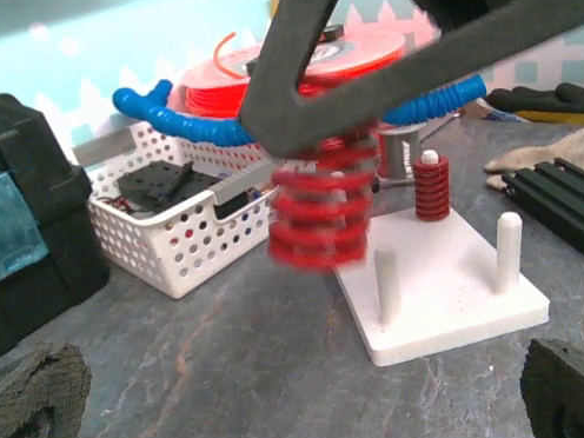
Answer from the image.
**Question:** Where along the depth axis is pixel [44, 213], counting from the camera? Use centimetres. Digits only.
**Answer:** 37.1

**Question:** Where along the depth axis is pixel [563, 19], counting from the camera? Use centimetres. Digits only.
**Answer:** 9.0

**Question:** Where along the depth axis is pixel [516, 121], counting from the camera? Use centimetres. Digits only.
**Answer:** 62.0

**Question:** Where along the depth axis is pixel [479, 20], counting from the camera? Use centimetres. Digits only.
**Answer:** 9.6

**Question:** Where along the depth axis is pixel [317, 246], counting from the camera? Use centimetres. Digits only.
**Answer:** 14.5

